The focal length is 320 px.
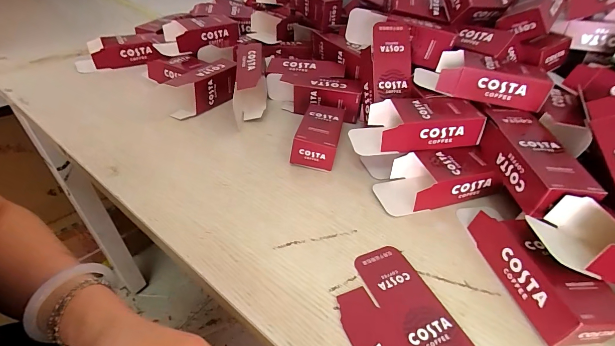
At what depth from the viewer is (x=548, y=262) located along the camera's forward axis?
0.920ft

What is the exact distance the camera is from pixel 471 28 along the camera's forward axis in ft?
1.597

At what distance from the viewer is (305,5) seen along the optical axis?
0.663 metres

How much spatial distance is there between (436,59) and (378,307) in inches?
14.70

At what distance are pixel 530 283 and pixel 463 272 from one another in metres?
0.055

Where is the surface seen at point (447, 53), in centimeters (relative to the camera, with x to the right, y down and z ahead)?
(20.1, -17.2, 45.3)

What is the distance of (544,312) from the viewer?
0.868 feet

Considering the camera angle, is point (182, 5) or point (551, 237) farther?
point (182, 5)

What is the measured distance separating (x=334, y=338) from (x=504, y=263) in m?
0.182

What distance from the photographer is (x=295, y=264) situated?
314mm

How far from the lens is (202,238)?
32.9 centimetres

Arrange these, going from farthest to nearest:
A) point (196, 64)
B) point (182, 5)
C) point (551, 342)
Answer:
point (182, 5), point (196, 64), point (551, 342)

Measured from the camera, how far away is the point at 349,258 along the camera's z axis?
0.321 m

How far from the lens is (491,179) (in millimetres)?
382

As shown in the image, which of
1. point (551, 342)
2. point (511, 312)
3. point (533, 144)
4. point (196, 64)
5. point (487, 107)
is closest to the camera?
point (551, 342)

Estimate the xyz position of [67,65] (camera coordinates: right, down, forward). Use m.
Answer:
(-0.460, -0.207, 0.607)

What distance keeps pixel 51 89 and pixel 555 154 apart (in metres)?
0.739

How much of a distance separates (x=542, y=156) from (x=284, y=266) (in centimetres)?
29.5

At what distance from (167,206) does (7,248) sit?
0.441 ft

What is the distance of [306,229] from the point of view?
0.345 m

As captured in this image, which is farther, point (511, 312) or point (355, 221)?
point (355, 221)

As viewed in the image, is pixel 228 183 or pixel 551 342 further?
pixel 228 183

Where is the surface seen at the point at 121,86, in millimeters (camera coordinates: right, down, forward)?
(-336, -156, 571)
